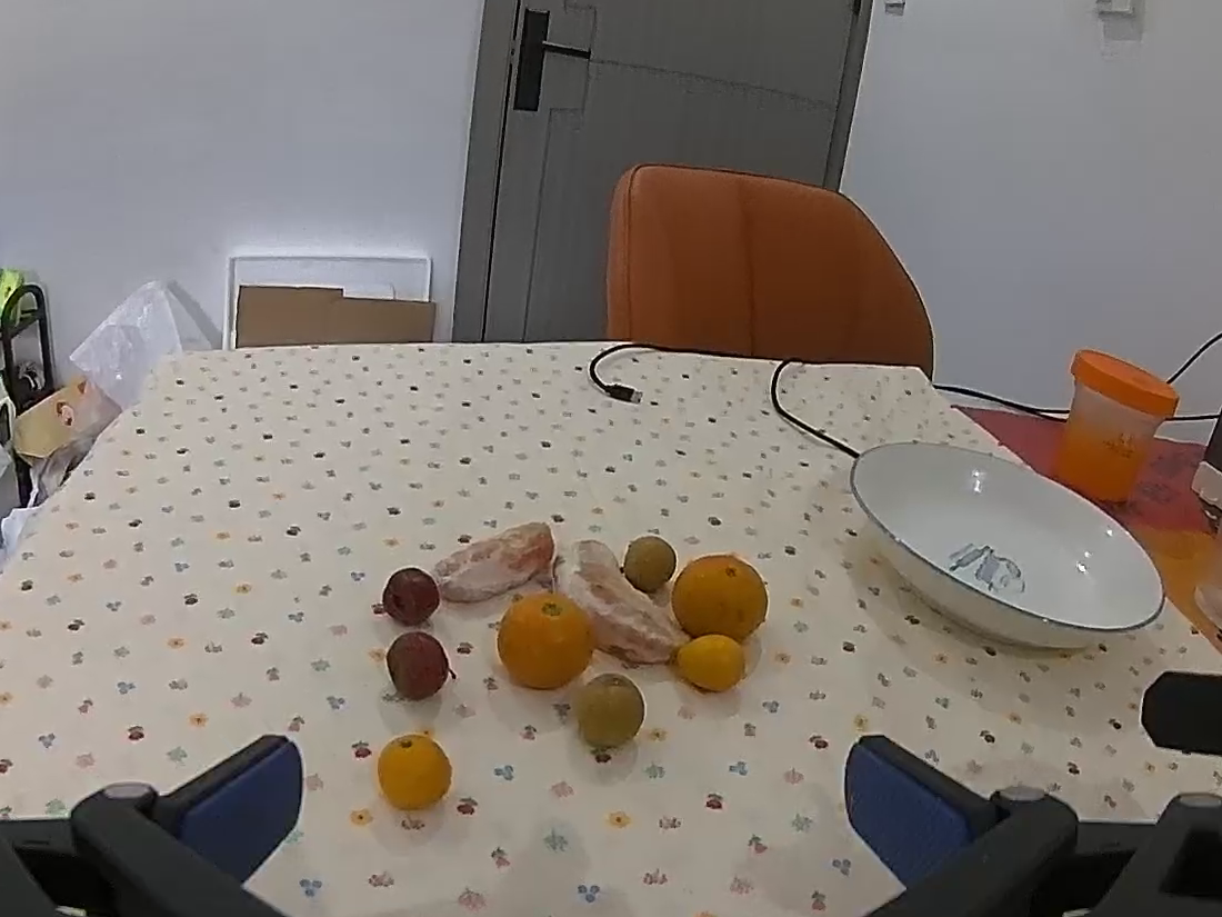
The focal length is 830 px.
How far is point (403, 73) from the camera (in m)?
1.534
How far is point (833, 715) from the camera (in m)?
0.336
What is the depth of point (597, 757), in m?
0.305
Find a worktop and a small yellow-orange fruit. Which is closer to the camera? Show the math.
Worktop: pixel (253, 494), depth ≈ 43.8 cm
Small yellow-orange fruit: pixel (709, 660), depth ≈ 33.9 cm
Compare the depths: 33.9 < 43.8
Answer: small yellow-orange fruit
